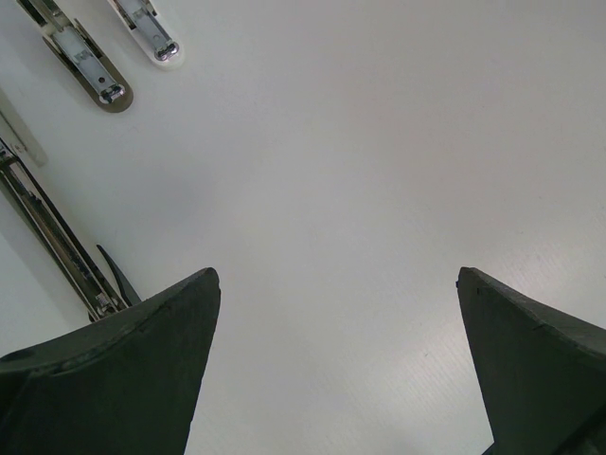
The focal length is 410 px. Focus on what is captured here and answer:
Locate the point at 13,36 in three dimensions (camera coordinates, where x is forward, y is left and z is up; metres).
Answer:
(0.325, 0.213, 0.142)

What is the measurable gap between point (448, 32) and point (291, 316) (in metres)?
0.279

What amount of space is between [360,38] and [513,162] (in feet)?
0.562

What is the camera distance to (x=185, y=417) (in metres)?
0.122

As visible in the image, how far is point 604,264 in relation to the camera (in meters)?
0.341

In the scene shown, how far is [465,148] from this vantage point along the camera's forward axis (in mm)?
341

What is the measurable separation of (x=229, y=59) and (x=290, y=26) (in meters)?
0.058

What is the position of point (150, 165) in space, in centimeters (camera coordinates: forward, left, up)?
(32.4, 11.5, 4.7)

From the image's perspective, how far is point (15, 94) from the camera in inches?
12.67

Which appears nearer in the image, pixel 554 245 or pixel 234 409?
pixel 234 409

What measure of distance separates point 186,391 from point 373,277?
0.739 feet

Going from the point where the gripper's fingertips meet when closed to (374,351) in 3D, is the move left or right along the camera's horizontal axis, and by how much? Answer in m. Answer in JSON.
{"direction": "right", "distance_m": 0.044}

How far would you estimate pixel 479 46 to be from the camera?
0.351m

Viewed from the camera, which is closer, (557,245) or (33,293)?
(33,293)

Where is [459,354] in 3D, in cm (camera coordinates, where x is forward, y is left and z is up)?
(32.6, -13.0, -10.5)

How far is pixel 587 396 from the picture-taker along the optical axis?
2.62 inches

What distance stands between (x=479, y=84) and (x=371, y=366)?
0.259 m

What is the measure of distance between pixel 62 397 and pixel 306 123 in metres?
0.290

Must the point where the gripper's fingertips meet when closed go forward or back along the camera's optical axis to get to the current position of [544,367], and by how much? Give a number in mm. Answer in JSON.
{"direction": "back", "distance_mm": 67}

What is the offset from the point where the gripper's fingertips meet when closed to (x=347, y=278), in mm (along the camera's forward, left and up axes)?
(177, -23, -22)

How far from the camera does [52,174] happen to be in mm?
319

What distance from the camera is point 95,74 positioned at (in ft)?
1.022

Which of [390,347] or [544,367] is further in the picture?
[390,347]

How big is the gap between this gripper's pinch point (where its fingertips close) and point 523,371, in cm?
7.1

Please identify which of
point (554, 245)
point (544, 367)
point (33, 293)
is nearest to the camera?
point (544, 367)

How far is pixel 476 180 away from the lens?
34.0 cm

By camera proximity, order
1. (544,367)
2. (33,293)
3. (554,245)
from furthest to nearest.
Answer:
1. (554,245)
2. (33,293)
3. (544,367)
